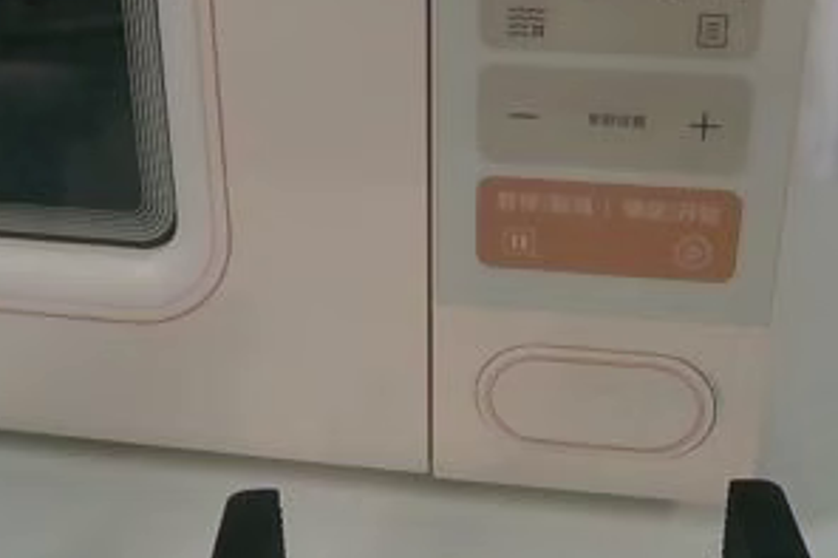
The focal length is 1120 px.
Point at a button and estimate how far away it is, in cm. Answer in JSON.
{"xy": [595, 400], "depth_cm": 27.0}
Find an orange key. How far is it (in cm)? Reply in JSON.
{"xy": [610, 230], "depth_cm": 25.2}
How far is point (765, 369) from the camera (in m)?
0.26
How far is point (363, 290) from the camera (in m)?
0.27
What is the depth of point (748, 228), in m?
0.25
